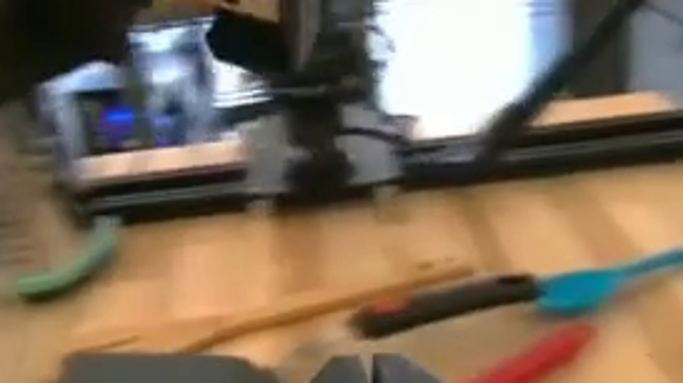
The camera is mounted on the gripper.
What distance is the point at (x=569, y=269) from the camera at in millimeters? Its depth is about 564mm.
How far off is the point at (x=98, y=356) from whoever took this picture in millimeters? Its depth is about 458mm.
Estimate how far from the lens the point at (x=68, y=186) is. [millimeters] 619mm or so.
quick q: the point at (x=589, y=48) under 300mm from the cam? Yes or no? no
Next, the distance between the point at (x=496, y=186) and the point at (x=98, y=356). [millimeters] They're about 376mm apart.
What is the distance between the camera and the point at (x=496, y=186) in millimeters? Its depth is about 699mm.
What's the spatial distance between the point at (x=68, y=186) and the point at (x=569, y=269) in millimeters? 376mm
camera to the point at (x=586, y=356) distance pls
[millimeters] I'd say 471mm.
